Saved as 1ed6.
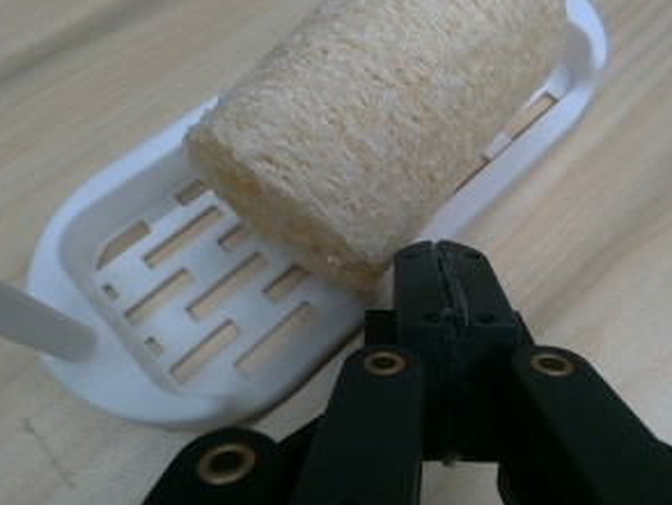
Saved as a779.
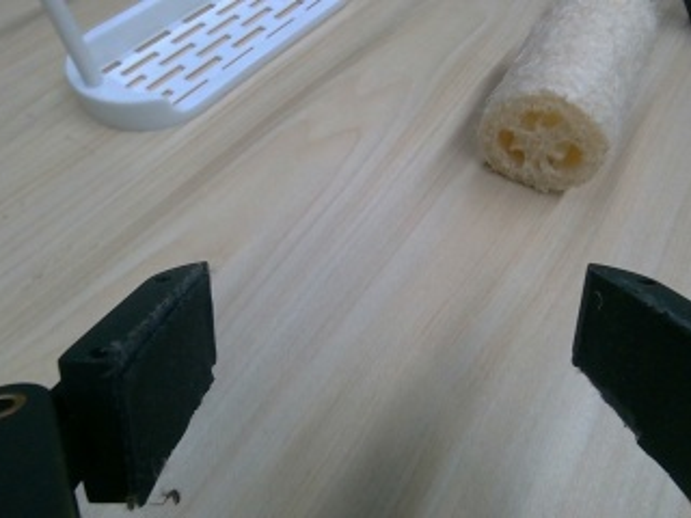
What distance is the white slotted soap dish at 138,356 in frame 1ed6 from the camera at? Looks like 4.4 inches.
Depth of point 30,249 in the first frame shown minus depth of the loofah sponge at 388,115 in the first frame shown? Point 30,249 in the first frame shown is 1.7 inches farther back.
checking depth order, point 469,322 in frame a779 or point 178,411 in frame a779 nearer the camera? The closer one is point 178,411 in frame a779.
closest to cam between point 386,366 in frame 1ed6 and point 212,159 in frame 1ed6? Point 386,366 in frame 1ed6 is nearer the lens.
